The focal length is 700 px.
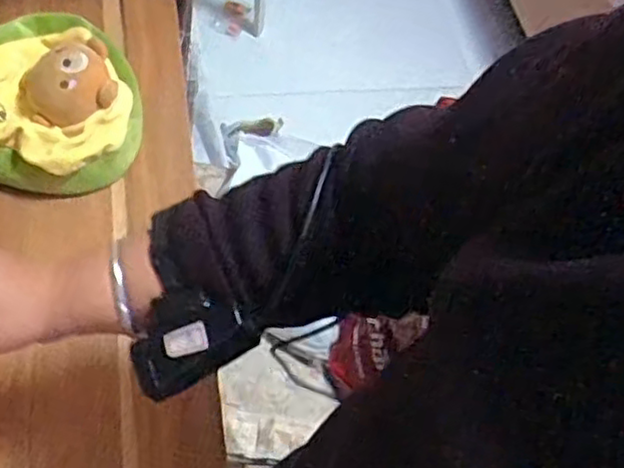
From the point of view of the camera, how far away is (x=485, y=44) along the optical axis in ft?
5.716

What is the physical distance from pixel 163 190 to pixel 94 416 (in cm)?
20.8

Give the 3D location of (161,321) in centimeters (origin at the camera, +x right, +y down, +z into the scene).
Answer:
(-8.4, 4.9, 38.7)

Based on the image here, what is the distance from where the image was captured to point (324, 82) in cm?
171.6

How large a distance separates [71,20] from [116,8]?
0.093m

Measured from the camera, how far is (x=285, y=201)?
40.5 centimetres

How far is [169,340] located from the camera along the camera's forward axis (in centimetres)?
38.3

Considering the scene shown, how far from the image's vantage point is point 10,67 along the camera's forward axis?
0.621 m

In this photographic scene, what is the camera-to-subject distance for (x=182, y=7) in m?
0.768

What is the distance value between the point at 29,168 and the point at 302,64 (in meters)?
1.203

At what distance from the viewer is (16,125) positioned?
0.574 m

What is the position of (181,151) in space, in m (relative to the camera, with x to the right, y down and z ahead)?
(-0.126, -0.079, 0.663)

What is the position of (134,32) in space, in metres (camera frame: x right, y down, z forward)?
(-0.187, -0.214, 0.714)

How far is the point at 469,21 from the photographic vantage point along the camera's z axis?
171.4cm

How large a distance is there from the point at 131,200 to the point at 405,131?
33.9 centimetres

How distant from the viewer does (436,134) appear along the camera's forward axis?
13.96 inches
